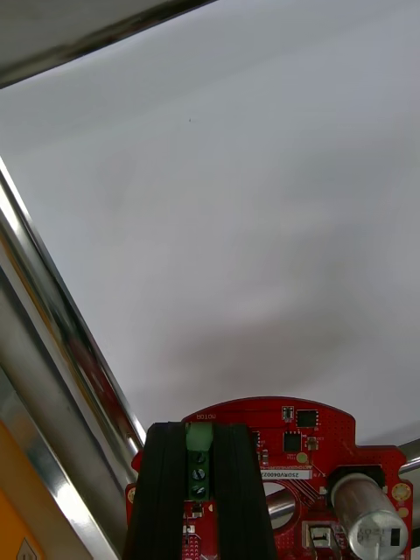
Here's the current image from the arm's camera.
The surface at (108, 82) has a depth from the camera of twelve centimetres.
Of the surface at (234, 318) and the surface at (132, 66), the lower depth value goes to the surface at (132, 66).
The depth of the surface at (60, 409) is fourteen centimetres.
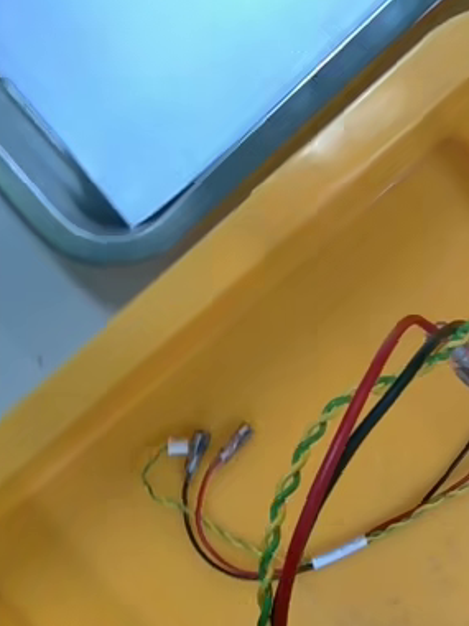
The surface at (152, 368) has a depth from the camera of twenty-one centimetres.
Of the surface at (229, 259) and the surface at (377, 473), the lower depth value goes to the surface at (229, 259).
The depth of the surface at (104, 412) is twenty-six centimetres.
